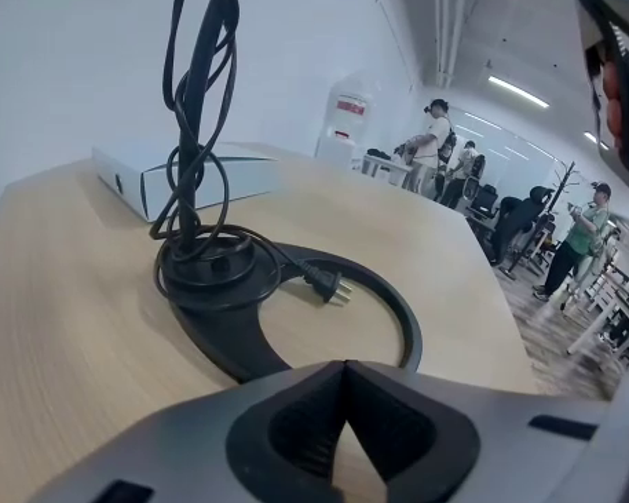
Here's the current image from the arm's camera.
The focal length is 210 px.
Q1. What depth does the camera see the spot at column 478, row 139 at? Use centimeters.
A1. 326.1 centimeters

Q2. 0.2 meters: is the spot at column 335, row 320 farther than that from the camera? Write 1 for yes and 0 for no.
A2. 0

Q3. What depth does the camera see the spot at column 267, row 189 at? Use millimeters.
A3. 373 millimeters

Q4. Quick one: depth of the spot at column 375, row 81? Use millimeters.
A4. 1716 millimeters

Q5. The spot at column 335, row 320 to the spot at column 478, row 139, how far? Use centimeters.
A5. 519.3 centimeters

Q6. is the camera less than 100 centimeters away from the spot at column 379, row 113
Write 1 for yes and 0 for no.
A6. 0

